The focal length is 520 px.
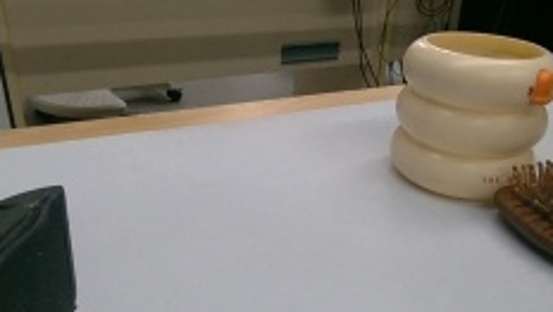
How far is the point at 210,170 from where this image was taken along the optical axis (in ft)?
1.29

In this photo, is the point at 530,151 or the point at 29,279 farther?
the point at 530,151

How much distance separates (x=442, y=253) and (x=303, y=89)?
1.53m

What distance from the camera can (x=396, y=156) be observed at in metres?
0.40

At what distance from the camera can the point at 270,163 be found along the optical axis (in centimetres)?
40.8

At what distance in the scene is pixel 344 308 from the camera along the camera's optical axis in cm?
26.1

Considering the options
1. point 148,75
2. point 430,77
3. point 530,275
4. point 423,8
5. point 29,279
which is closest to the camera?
point 29,279

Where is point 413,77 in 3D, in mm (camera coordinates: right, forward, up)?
(94, 363, 54)

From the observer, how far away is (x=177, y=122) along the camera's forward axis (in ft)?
1.71

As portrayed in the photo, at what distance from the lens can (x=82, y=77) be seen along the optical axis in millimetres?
1434

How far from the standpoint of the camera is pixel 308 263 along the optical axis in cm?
29.4

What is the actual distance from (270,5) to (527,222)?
1.35 m

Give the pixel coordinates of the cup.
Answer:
[470,113]

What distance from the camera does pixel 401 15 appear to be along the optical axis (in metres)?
1.75

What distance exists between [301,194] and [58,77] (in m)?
1.24

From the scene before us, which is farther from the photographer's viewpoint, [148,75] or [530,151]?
[148,75]

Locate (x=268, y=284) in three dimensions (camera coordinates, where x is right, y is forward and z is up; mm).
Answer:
(-5, 275, -69)

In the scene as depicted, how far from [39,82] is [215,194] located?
121.8 cm
